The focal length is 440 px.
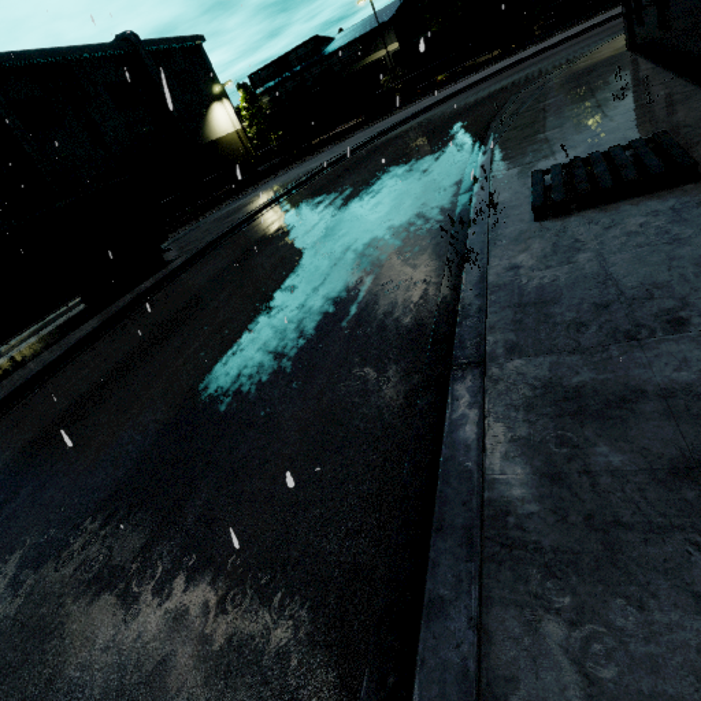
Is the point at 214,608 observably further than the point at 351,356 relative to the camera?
No

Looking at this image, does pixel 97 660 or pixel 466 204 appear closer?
pixel 97 660

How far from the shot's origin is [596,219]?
5992 millimetres

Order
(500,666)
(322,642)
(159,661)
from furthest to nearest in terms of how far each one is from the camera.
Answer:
1. (159,661)
2. (322,642)
3. (500,666)

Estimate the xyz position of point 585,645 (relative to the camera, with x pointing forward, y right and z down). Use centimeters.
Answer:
(231, 115, 145)

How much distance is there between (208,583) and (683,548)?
3.41m

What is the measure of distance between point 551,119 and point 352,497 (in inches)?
472

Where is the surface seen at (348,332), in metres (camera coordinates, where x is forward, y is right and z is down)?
(6.72, -0.06, -0.30)

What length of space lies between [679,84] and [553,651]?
12058 mm

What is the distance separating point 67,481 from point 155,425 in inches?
55.5

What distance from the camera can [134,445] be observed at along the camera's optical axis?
21.0ft

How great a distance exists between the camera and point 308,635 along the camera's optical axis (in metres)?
3.14

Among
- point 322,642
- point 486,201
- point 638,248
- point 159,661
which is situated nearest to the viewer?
point 322,642

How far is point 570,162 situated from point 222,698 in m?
8.58

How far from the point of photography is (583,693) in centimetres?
217

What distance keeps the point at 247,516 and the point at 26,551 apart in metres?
3.19

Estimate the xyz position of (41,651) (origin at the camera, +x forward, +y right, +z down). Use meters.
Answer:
(3.91, -2.78, 2.68)

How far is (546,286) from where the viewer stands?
511 cm

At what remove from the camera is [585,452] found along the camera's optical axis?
3.19m

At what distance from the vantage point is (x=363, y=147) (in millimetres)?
25945

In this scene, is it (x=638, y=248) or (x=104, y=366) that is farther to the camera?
(x=104, y=366)

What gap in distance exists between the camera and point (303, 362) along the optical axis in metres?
6.49

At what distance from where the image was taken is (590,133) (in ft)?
30.5
